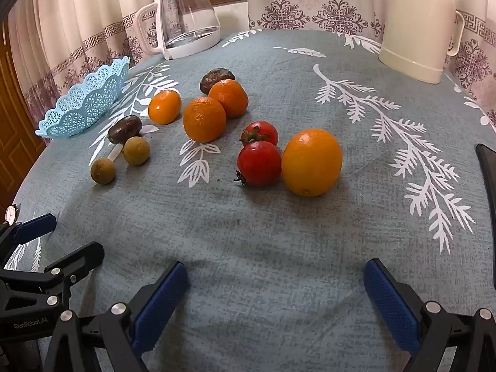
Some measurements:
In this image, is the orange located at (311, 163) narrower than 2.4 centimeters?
Nope.
